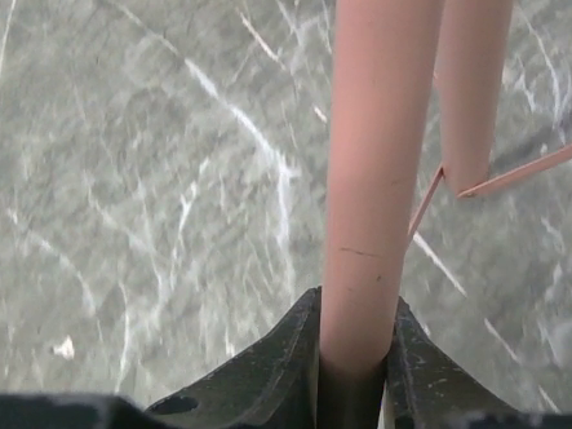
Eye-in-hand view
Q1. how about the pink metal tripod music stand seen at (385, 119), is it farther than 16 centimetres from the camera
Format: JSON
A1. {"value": false}

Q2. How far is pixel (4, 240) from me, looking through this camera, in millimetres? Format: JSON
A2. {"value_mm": 338}

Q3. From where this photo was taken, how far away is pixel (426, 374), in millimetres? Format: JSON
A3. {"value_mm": 86}

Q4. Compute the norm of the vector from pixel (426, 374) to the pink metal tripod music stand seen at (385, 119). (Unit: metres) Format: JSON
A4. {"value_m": 0.041}

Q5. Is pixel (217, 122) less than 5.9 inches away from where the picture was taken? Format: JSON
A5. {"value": false}

